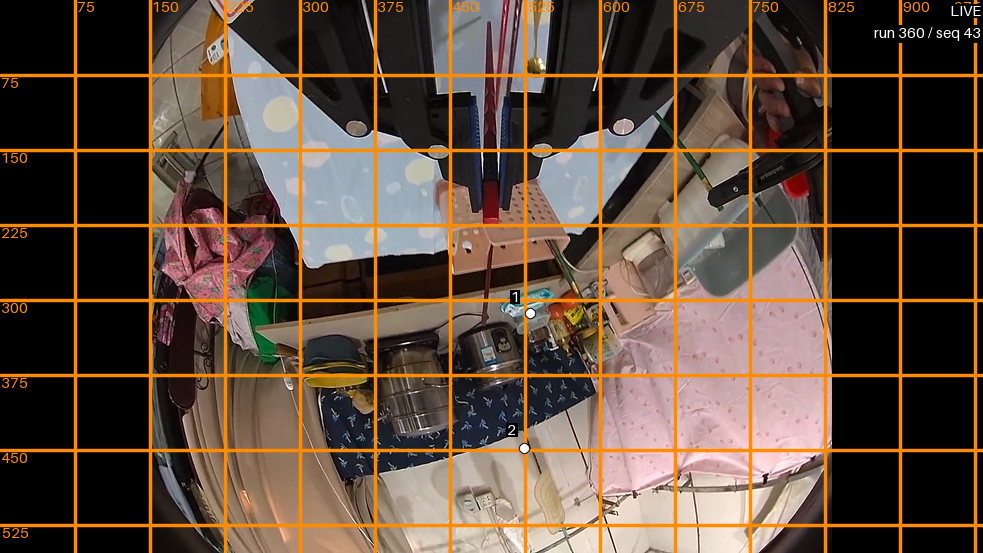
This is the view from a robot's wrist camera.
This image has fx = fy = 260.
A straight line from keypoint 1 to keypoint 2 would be 32.0 inches long.
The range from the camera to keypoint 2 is 46.4 inches.
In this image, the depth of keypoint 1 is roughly 40.8 inches.
